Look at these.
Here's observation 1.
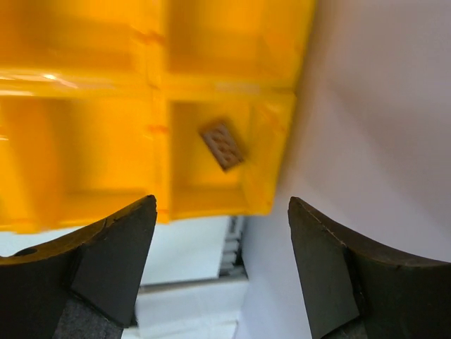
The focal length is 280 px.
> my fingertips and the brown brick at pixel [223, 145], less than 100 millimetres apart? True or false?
false
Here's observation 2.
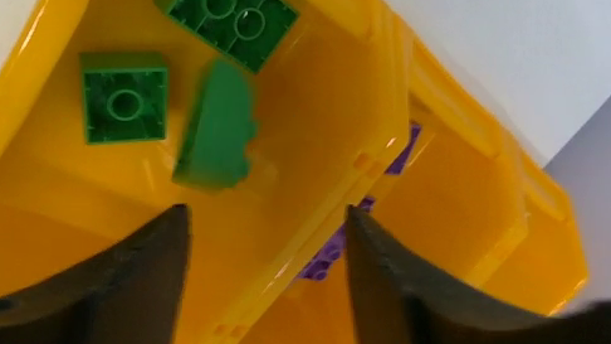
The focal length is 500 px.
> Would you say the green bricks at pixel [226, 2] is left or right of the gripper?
left
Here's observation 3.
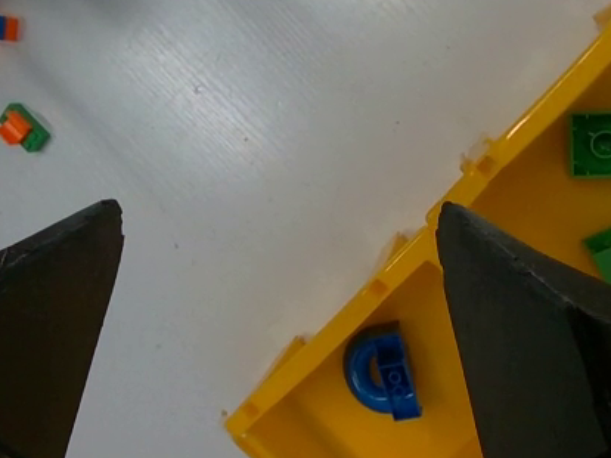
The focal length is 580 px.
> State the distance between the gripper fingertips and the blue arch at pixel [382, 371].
roughly 201 millimetres
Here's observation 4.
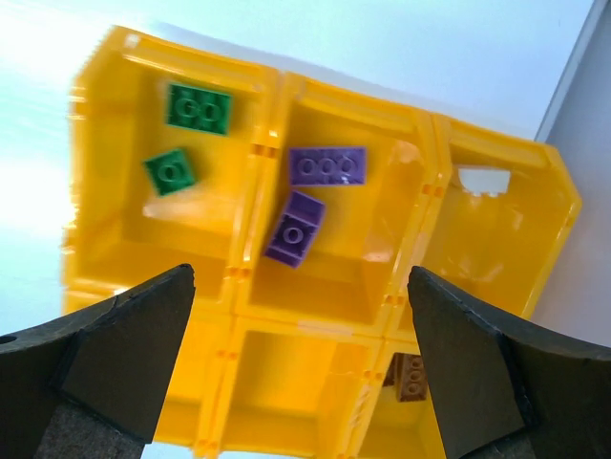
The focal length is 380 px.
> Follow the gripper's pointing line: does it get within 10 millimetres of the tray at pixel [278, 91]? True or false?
false
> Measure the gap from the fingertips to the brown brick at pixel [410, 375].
roughly 297 millimetres
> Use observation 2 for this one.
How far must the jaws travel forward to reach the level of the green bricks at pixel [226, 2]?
roughly 84 millimetres
